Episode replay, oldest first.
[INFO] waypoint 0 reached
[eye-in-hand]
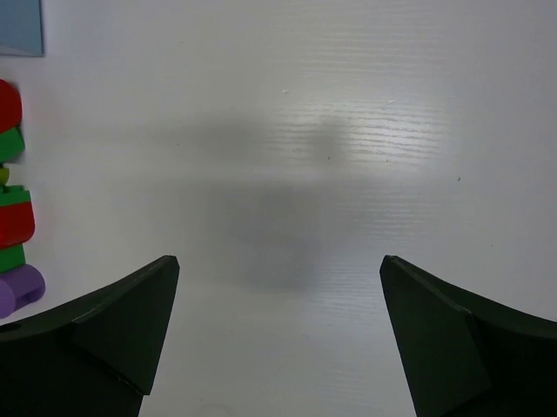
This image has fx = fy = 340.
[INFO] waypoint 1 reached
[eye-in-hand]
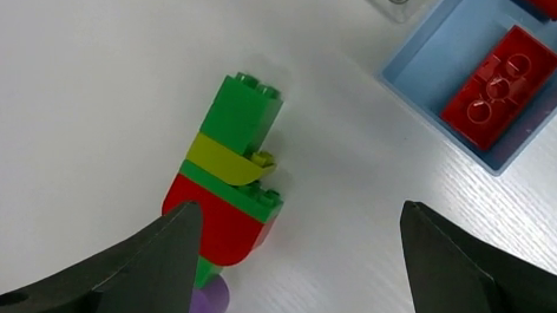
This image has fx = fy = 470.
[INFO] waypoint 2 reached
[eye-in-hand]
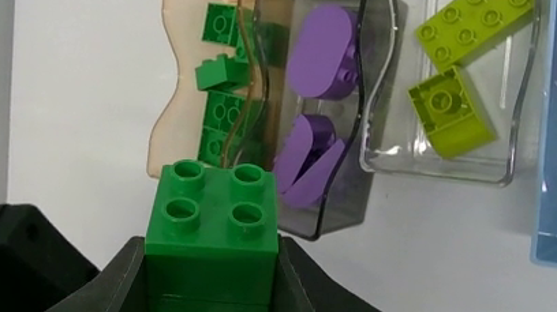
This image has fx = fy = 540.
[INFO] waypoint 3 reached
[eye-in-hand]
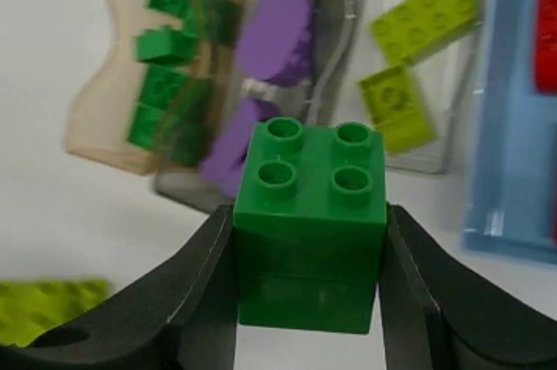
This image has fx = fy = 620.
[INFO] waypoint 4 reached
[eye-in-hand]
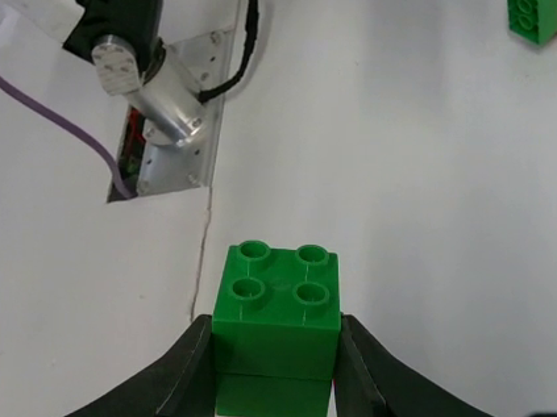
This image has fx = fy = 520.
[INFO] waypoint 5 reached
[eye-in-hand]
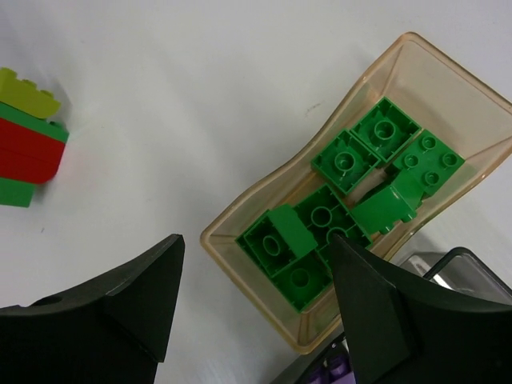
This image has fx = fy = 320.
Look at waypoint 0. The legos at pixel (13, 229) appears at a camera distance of 27.9 cm.
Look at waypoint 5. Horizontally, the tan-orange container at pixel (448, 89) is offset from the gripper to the right.
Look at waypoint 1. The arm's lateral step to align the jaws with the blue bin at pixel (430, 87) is 7.7 cm to the right.
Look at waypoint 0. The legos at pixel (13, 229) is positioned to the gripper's left.
